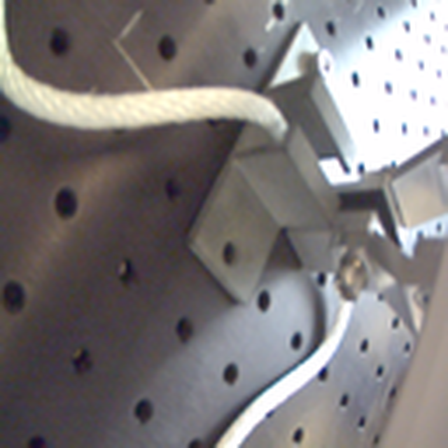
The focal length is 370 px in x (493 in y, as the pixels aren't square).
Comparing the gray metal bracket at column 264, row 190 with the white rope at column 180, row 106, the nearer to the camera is the white rope.
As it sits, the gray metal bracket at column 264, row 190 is 1.1 inches tall.
